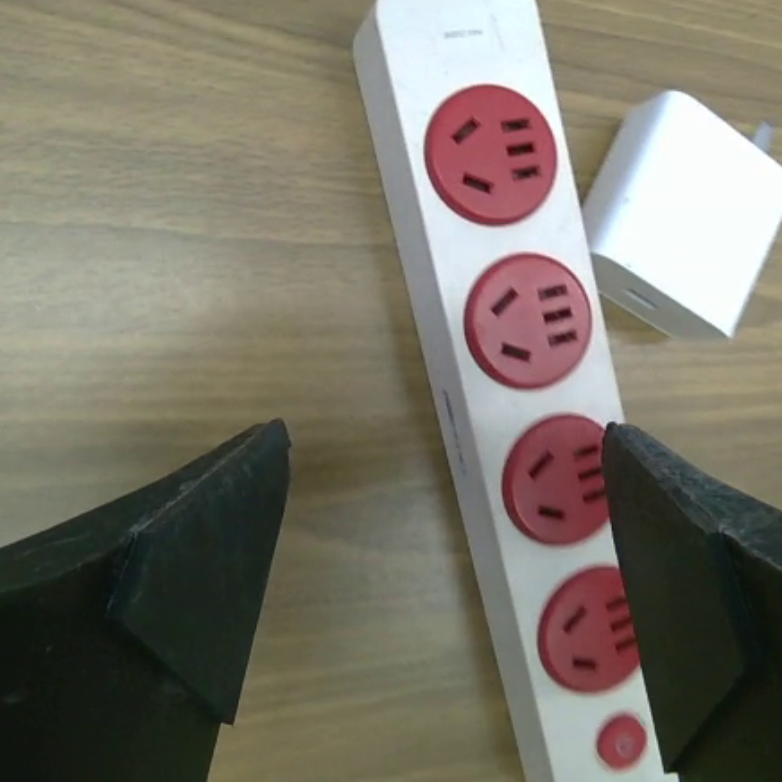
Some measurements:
- Does the width of the white adapter block at (686, 207) exceed 11 cm?
- No
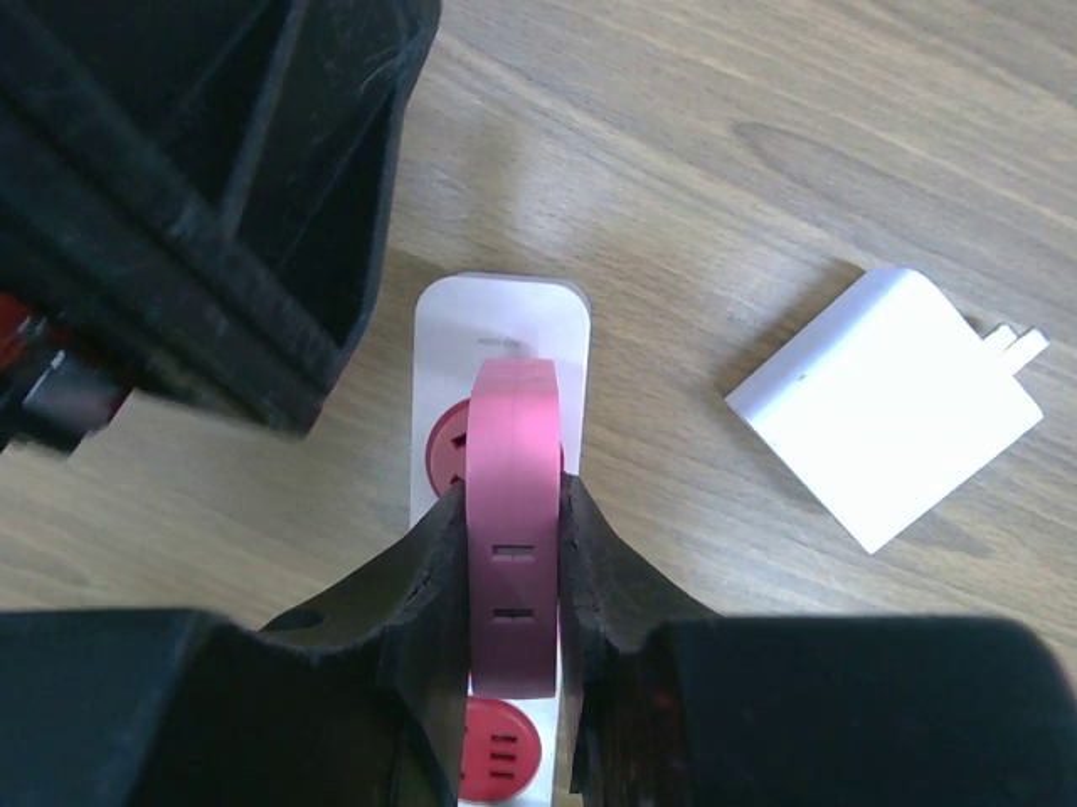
- Does the width of the white adapter at (887, 402) exceed 3 cm?
- Yes
